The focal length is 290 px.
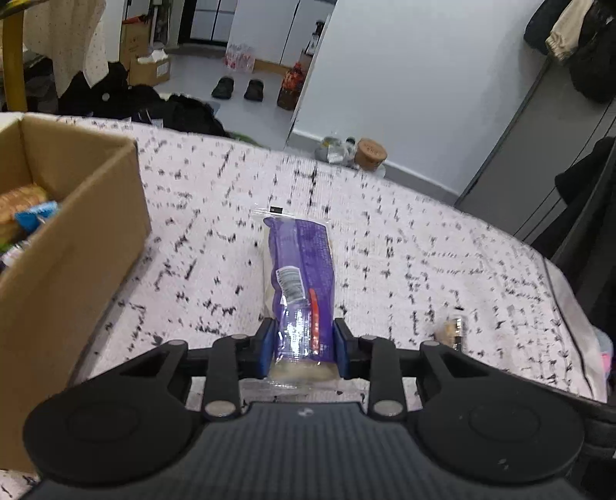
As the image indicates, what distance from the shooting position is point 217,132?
3.051 ft

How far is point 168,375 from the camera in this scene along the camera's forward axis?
70 mm

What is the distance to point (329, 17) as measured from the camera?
830 millimetres

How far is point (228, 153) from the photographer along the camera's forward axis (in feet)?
0.984

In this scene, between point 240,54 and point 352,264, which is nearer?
point 352,264

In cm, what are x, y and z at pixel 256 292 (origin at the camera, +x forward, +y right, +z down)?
(21.0, -3.5, 2.7)

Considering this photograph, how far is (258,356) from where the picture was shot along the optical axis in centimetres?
9.7

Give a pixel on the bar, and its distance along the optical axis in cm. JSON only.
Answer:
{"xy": [451, 327], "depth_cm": 18.8}

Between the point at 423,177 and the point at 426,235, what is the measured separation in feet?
3.792

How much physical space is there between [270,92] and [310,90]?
2.354 ft

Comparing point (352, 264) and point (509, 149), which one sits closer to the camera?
point (352, 264)

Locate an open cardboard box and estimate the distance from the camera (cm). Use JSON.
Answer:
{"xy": [77, 246], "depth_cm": 11.2}

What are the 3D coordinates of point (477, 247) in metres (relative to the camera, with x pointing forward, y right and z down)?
(0.290, 0.201, -0.011)

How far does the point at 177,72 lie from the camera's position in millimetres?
1623

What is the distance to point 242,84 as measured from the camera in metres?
1.645

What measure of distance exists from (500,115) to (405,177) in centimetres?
59.0

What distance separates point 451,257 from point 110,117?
1.318 meters

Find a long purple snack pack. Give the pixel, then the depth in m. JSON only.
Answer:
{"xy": [298, 262], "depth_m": 0.160}

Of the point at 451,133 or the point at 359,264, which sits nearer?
the point at 359,264

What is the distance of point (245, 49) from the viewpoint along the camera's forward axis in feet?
5.673
